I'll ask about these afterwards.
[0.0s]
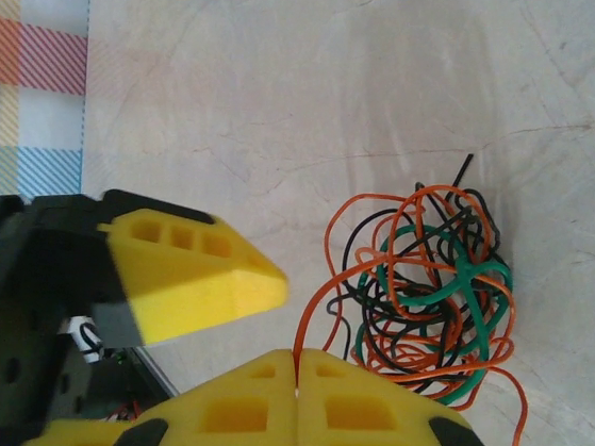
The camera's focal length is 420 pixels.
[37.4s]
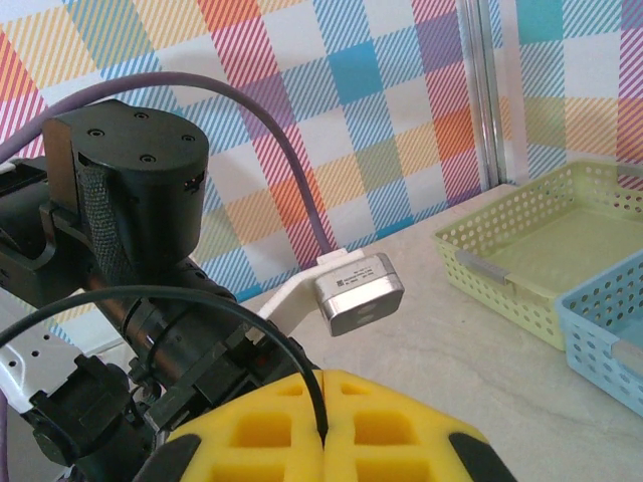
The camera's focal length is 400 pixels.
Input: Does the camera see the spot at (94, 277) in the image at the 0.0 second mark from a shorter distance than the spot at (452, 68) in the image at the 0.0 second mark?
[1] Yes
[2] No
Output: [1] Yes
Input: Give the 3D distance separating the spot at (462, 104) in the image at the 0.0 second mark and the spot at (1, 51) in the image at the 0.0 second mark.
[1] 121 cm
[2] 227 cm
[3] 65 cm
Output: [3] 65 cm
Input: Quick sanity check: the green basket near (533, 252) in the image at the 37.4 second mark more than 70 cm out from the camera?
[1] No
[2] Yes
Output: [1] No
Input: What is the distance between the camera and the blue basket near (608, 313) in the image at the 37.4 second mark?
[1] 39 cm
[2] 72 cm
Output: [1] 39 cm
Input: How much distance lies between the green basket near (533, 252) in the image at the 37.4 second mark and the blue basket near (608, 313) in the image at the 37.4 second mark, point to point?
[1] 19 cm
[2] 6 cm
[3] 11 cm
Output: [1] 19 cm
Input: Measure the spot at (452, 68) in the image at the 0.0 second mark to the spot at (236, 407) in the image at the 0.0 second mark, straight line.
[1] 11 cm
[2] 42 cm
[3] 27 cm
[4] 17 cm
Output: [4] 17 cm
